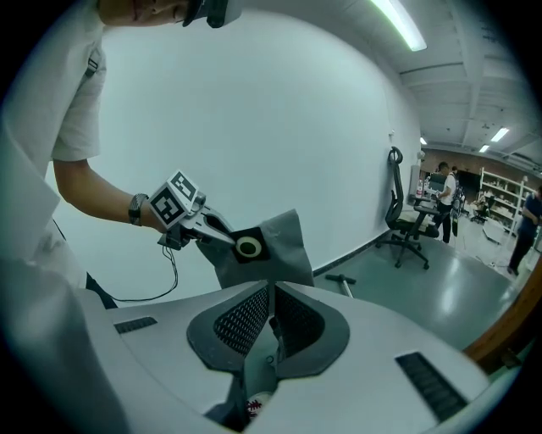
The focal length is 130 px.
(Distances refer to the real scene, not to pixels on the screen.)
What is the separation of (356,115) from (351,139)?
215mm

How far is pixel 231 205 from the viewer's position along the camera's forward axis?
2.002ft

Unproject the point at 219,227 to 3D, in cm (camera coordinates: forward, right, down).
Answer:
(28.9, -12.6, 2.2)

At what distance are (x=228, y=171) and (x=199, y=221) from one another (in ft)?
1.292

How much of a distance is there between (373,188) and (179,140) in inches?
58.15

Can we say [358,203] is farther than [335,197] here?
Yes

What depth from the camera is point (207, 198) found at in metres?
0.552

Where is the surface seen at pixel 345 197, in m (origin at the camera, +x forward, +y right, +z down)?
(0.895, 0.552, -0.154)

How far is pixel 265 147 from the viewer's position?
0.581 m

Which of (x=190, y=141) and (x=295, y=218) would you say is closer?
(x=295, y=218)

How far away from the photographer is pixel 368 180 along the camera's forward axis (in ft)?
3.136

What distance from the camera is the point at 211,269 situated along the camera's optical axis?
662mm

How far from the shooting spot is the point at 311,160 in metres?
0.695

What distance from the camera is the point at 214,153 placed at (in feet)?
1.665

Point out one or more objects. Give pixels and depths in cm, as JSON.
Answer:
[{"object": "white wall", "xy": [253, 126], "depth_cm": 52.7}]

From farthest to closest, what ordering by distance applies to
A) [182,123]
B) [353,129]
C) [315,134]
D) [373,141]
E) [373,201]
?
[373,201] → [373,141] → [353,129] → [315,134] → [182,123]

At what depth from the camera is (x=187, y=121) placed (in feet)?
1.362

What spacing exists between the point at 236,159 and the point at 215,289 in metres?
0.759
